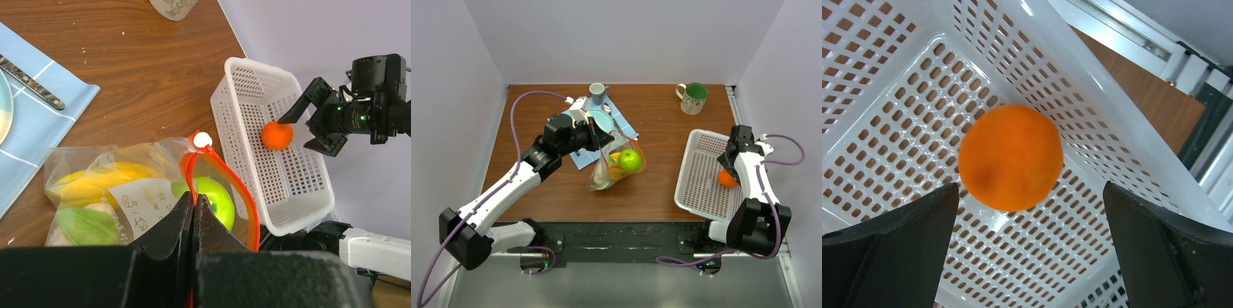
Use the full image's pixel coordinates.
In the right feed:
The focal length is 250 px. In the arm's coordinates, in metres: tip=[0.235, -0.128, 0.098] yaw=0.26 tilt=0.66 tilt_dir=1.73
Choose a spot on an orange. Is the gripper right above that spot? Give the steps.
Orange: at (1010, 157)
Spot straight below the gripper: (1028, 180)
Error right in the image ≈ -0.012 m
Error up in the image ≈ 0.014 m
Image right, in the arm's axes = (cos(yaw), sin(yaw)) = (cos(0.26), sin(0.26)) = (0.966, 0.257)
Image up, in the arm's axes = (-sin(yaw), cos(yaw)) = (-0.257, 0.966)
Move = error right · image right + error up · image up = -0.012 · (0.966, 0.257) + 0.014 · (-0.257, 0.966) = (-0.015, 0.010) m
New position = tip + move = (0.235, -0.128) + (-0.015, 0.010) = (0.220, -0.118) m
Distance to move = √((-0.015)² + 0.010²) = 0.018 m
Lined up (within 0.02 m)? 0.018 < 0.02, so yes
